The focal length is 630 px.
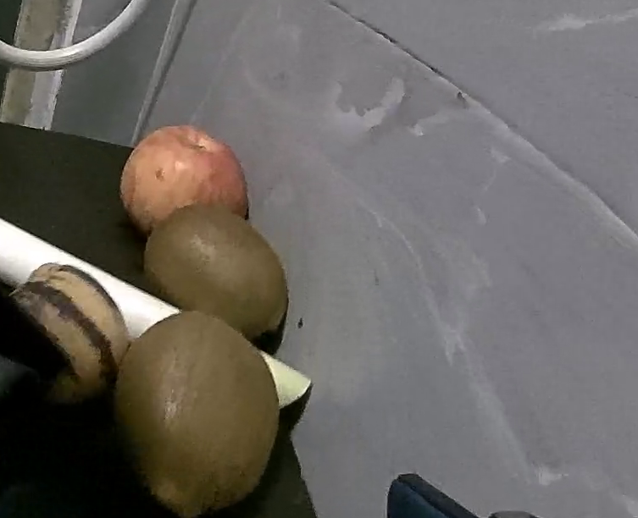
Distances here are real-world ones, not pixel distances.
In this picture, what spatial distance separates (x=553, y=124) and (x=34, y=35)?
583 millimetres

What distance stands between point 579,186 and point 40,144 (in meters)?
0.315

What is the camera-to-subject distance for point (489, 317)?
170mm

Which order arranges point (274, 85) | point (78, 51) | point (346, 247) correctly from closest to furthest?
point (346, 247) < point (274, 85) < point (78, 51)

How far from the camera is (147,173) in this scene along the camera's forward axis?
296 mm

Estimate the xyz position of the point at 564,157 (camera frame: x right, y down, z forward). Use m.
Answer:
(0.064, -0.027, 0.155)

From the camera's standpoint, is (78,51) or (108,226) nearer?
(108,226)

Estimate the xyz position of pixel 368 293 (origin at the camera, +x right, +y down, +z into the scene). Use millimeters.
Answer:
(17, 12, 223)

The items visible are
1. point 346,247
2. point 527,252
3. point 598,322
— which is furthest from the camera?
point 346,247

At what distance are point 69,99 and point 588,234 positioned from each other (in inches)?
23.19

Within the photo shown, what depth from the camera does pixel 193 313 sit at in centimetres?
20.0

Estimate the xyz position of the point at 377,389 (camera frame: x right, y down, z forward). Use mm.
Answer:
(20, 43, 208)

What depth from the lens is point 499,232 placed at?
17.2 cm

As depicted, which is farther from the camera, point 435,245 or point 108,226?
point 108,226

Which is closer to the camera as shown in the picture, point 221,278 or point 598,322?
point 598,322

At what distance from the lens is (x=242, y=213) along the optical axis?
31.6 centimetres

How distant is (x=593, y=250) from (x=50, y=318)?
0.148 m

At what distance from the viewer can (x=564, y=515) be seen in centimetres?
13.2

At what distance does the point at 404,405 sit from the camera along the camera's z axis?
0.193 meters

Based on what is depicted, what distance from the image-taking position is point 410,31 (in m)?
0.226

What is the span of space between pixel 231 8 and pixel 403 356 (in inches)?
12.50

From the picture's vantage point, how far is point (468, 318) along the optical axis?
17.7cm

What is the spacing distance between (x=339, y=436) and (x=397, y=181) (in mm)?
92
